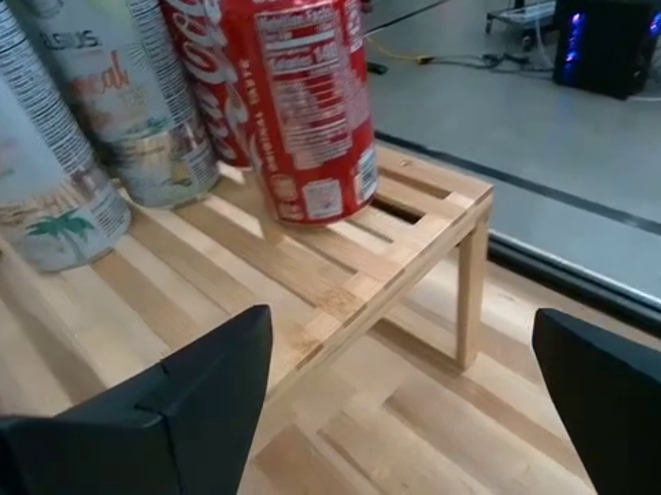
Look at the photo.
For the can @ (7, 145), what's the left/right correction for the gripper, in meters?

left 0.162 m

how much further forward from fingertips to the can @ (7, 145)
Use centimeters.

approx. 9.0 cm

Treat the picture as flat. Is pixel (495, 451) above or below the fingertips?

below

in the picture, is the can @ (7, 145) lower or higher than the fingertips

higher

